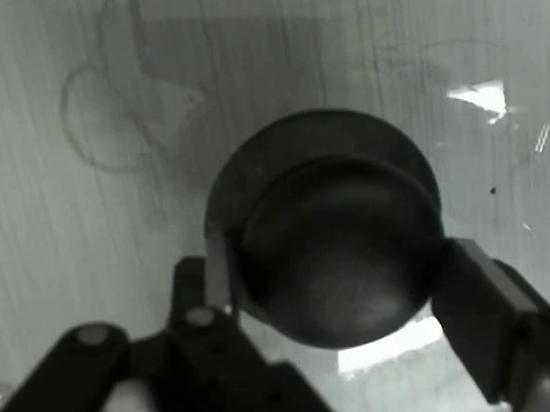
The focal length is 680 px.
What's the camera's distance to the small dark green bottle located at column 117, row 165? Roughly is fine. I can't find the small dark green bottle in this picture.
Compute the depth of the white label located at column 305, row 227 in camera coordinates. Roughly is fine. I can't answer that: there isn't a white label in the photo.
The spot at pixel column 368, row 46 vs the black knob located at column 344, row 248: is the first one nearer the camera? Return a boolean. false
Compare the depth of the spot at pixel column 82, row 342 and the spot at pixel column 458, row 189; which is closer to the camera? That's the spot at pixel column 82, row 342.
